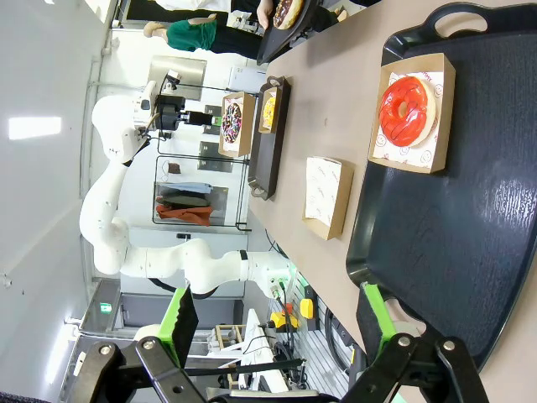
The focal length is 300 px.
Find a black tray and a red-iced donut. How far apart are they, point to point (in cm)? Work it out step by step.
Black tray: at (263, 144), depth ≈ 106.3 cm
Red-iced donut: at (407, 125), depth ≈ 33.7 cm
Difference in the image plane ≈ 23.1 cm
Depth difference = 106.3 − 33.7 = 72.6 cm
Straight-line distance = √(difference in the image plane² + depth difference²) = √(23.1² + 72.6²) = 76.2 cm
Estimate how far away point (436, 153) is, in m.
0.304
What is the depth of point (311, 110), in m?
0.703
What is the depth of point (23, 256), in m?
2.047
